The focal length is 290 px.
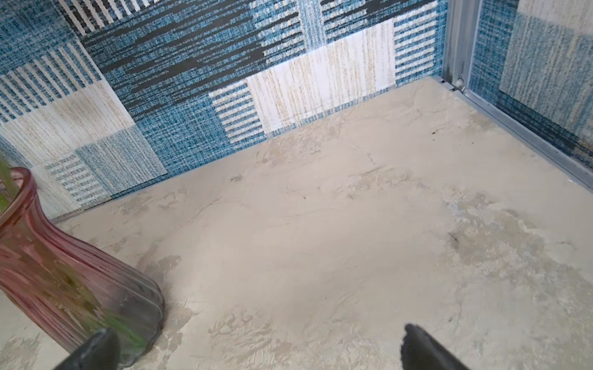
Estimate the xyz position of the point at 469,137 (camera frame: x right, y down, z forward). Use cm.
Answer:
(23.0, -6.0, 42.5)

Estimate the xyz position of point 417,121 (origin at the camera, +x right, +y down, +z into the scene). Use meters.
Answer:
(0.181, -0.092, 0.472)

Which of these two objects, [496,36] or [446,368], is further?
[496,36]

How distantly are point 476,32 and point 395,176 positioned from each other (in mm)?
263

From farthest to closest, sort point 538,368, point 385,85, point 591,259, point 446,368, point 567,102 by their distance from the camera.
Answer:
1. point 385,85
2. point 567,102
3. point 591,259
4. point 538,368
5. point 446,368

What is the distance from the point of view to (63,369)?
2.66 inches

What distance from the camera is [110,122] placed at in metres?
0.477

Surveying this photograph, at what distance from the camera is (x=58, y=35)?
38.6cm

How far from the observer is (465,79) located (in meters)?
0.537

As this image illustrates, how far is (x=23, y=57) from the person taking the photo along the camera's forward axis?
0.390m

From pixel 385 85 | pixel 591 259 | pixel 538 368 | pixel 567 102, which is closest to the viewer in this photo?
pixel 538 368

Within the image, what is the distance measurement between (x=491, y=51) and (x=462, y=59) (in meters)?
0.047

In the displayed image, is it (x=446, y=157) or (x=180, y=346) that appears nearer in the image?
(x=180, y=346)

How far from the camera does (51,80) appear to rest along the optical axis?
1.371 feet

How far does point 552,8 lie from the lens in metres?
0.372

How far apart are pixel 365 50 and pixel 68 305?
0.521 metres

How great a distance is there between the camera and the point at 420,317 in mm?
294

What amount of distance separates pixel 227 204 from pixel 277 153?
0.121 m

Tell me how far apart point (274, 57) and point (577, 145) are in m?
0.416

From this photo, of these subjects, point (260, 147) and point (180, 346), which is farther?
point (260, 147)

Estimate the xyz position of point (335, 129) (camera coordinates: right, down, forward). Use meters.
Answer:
(0.063, -0.090, 0.508)

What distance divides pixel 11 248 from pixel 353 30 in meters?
0.503

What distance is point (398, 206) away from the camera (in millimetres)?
383
